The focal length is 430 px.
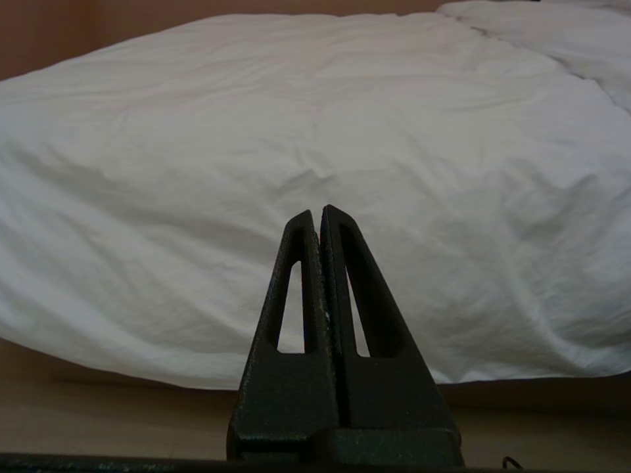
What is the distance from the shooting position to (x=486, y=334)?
56.8 cm

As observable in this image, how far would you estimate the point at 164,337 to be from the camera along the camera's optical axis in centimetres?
57.3

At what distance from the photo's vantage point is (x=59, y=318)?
54.7 cm

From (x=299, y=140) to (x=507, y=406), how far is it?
0.66 metres

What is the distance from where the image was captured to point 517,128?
0.59m

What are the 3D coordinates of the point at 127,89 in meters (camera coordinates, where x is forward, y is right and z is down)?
(0.767, -0.346, -0.273)

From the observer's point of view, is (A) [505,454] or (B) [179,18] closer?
(A) [505,454]

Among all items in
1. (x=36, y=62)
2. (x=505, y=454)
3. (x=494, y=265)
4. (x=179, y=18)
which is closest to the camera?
(x=494, y=265)

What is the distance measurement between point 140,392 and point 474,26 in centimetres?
148.2

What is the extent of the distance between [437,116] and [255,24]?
123.1 centimetres

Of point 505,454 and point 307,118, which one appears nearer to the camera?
point 307,118

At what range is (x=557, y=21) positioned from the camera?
117.1cm

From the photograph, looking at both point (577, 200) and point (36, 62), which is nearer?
point (577, 200)

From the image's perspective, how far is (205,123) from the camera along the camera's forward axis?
0.60 m

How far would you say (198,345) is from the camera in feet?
1.89

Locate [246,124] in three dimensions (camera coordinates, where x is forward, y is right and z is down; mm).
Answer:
(602, -97, -159)

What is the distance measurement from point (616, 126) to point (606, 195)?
118mm

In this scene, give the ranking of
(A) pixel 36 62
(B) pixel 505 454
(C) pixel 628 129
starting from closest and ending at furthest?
(C) pixel 628 129
(B) pixel 505 454
(A) pixel 36 62

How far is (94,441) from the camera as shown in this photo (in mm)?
785

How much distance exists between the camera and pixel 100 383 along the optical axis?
0.89 meters

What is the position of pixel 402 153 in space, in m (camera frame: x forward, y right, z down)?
(0.567, 0.112, -0.108)

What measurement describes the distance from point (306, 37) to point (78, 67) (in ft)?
2.05

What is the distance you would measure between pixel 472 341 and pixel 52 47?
248.6 centimetres
